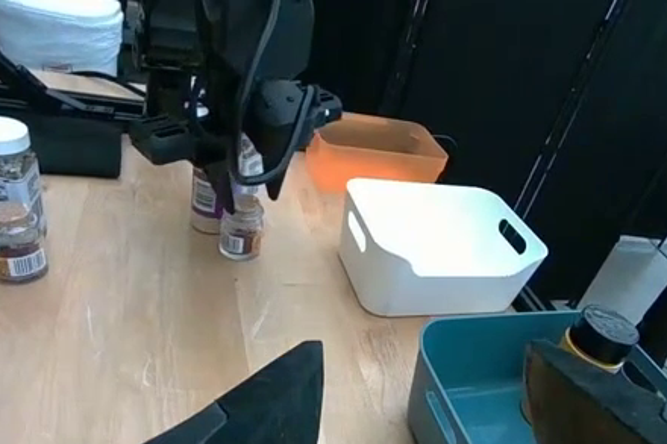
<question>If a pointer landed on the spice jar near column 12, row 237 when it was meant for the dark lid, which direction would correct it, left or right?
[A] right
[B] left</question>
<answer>[A] right</answer>
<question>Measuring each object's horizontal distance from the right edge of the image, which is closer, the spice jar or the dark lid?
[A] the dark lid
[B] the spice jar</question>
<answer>[A] the dark lid</answer>
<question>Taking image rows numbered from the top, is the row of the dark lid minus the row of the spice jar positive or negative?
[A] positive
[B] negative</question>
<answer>[A] positive</answer>
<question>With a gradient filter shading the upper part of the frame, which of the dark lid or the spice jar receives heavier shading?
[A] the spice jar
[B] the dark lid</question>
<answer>[A] the spice jar</answer>
